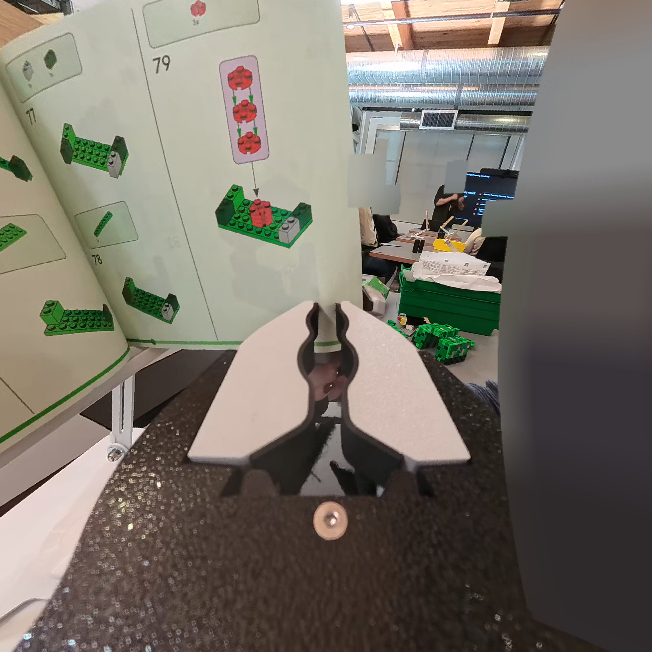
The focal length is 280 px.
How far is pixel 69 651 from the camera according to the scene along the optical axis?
3.7 cm

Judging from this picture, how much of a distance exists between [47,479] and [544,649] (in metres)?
0.415

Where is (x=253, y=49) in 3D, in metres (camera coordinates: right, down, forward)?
(-0.029, -0.109, 0.111)

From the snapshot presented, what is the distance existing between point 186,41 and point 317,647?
0.603 feet

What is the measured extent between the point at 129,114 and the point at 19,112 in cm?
7.8

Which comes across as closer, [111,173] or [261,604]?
[261,604]

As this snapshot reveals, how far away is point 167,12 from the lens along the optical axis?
4.43 inches

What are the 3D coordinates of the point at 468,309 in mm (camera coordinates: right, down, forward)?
(396, -44, 778)

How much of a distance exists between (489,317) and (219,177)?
2.682 feet

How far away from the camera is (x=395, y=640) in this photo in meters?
0.038

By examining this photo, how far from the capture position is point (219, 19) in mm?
109

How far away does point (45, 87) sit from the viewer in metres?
0.140

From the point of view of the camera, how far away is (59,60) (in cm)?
13.2

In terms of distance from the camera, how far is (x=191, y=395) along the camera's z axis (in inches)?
3.12

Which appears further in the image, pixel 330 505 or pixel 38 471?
pixel 38 471

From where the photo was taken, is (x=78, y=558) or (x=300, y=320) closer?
(x=78, y=558)

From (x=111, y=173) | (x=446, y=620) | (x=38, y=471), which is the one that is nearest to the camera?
(x=446, y=620)

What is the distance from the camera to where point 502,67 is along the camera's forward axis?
11.942ft

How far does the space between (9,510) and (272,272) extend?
1.150ft

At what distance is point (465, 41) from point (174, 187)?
20.066 ft

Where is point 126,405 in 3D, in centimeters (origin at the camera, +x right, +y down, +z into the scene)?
(-19.7, 7.8, 28.1)

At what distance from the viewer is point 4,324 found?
0.428 ft

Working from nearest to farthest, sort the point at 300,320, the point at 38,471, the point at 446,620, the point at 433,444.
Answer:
the point at 446,620
the point at 433,444
the point at 300,320
the point at 38,471
